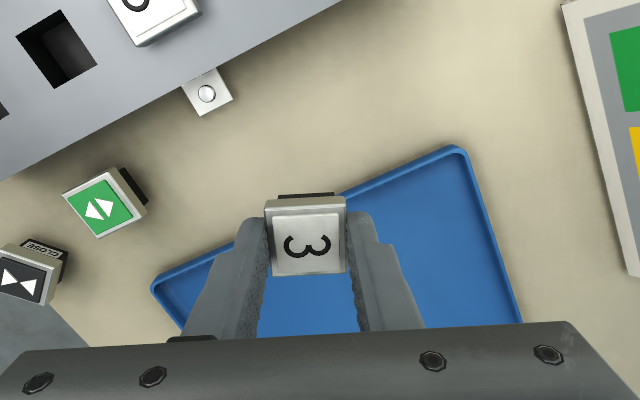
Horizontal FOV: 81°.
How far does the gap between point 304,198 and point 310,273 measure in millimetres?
33

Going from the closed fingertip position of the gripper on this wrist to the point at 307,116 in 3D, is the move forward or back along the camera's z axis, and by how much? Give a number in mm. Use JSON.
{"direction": "forward", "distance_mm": 65}

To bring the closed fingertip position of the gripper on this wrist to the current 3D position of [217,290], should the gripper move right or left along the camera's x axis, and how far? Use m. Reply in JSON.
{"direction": "left", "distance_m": 0.025}

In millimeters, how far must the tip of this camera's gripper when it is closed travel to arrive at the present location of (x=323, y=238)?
13

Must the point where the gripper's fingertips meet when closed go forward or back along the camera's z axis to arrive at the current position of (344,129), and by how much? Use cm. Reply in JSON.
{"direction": "forward", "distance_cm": 6.8}

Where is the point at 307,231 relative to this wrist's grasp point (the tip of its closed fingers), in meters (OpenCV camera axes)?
(0.000, -0.002, -0.011)

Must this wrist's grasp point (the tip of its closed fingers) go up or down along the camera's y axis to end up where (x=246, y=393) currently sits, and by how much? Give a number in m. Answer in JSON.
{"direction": "down", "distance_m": 0.018}

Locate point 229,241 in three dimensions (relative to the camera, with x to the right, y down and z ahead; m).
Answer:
(-0.063, 0.029, 0.260)

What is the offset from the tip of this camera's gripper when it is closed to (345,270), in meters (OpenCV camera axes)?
(0.017, 0.016, -0.001)

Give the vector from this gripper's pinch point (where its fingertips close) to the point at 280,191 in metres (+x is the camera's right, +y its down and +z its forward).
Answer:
(-0.021, -0.021, 0.083)

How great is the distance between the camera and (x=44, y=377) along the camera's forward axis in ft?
0.223

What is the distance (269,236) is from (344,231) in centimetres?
3.1

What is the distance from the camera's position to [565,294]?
0.286 meters

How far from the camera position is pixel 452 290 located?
0.277 meters

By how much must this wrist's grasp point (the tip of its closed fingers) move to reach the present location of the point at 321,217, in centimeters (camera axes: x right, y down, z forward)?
(0.6, -0.8, -1.3)

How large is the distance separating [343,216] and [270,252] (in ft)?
0.115

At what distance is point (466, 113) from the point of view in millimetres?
229

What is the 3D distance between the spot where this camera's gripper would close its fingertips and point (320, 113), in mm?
94

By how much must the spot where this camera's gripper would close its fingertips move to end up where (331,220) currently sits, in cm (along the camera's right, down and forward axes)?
(1.0, -0.7, -1.2)

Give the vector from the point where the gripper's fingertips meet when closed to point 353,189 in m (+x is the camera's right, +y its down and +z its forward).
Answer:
(0.027, -0.022, 0.076)
